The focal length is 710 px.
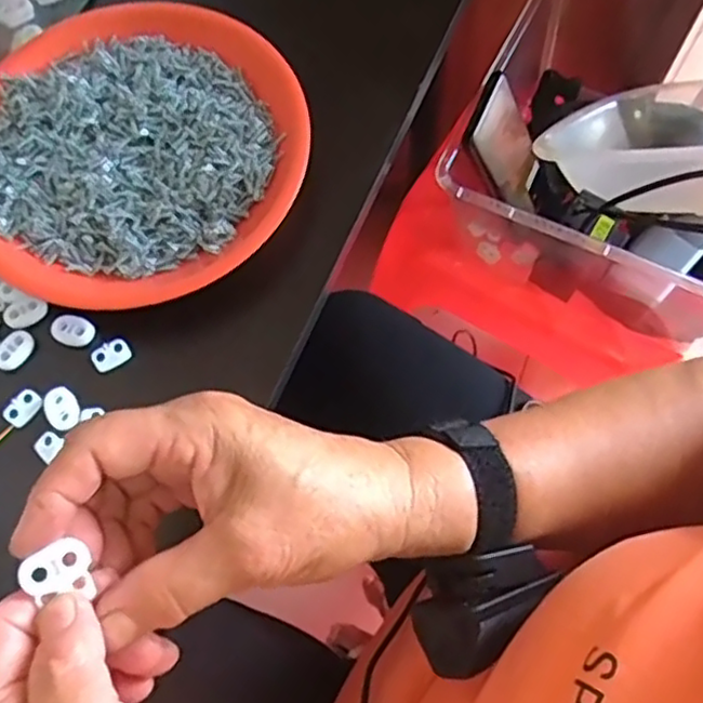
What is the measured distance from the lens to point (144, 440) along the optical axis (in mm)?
239

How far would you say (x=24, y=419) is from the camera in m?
0.363

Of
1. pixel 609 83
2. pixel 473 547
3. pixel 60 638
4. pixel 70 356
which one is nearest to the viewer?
pixel 60 638

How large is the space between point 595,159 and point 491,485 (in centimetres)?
39.4

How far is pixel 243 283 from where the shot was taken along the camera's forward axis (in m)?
0.431

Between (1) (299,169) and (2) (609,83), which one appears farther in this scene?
(2) (609,83)

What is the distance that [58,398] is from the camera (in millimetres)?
363

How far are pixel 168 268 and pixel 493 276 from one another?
39.5cm

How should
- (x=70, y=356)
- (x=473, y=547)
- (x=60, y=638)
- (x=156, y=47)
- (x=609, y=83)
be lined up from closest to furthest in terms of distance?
(x=60, y=638), (x=473, y=547), (x=70, y=356), (x=156, y=47), (x=609, y=83)

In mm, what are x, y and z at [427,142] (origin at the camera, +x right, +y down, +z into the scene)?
(101, -278, 940)

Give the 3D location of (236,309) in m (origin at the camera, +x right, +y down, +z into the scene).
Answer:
(-0.070, -0.025, 0.428)

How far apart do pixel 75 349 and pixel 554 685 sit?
280 mm

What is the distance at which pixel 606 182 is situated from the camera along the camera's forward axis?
0.602 m

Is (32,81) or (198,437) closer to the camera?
(198,437)

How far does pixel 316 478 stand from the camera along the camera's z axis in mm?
251

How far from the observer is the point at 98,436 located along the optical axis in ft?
0.774

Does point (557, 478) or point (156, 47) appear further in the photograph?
point (156, 47)

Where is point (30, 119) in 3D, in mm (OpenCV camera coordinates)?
(-180, -130, 397)

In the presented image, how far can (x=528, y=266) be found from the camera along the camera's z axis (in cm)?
68.7

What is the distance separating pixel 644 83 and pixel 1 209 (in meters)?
0.657

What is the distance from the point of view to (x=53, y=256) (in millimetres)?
380

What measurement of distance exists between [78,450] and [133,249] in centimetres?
17.1
